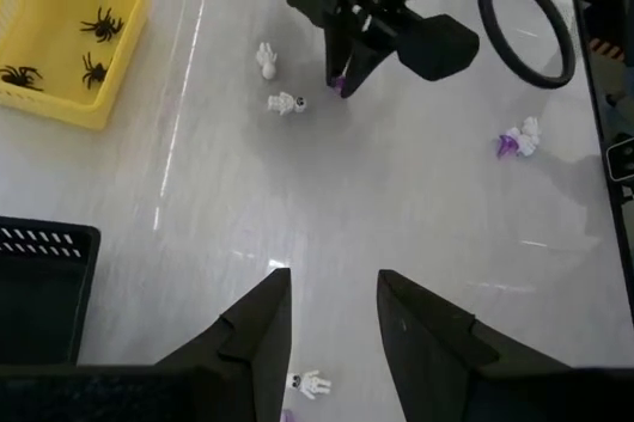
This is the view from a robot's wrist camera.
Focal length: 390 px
Moving the white skeleton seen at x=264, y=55 horizontally to reach the black basket seen at x=4, y=268: right or left?
Answer:
left
Answer up or down. In the frame, which way is the black basket seen at x=4, y=268 from the white skeleton?
Answer:
down
Quick check: if the gripper pushes 32 centimeters straight ahead, do the fingertips go beyond the black basket seen at x=4, y=268? True or false?
Answer:
true
